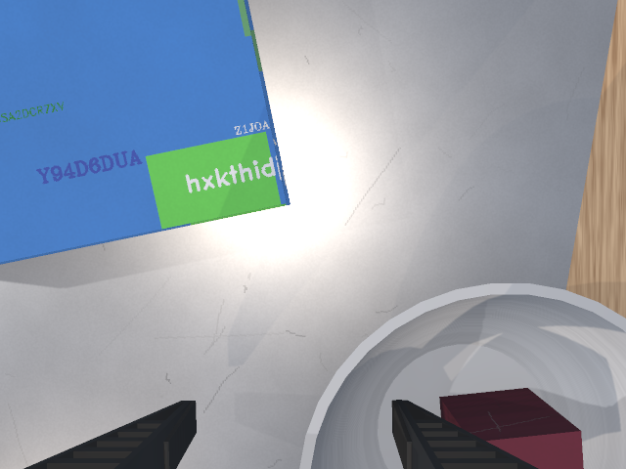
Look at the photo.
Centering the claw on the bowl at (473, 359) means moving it 61 millimetres right and 15 millimetres up.
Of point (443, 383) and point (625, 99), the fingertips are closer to point (443, 383).
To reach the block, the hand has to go right.
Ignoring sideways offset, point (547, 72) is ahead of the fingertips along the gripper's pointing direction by 16 millimetres.
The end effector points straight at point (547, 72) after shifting 85 millimetres right and 113 millimetres up.
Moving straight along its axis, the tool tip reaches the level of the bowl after 11 millimetres.
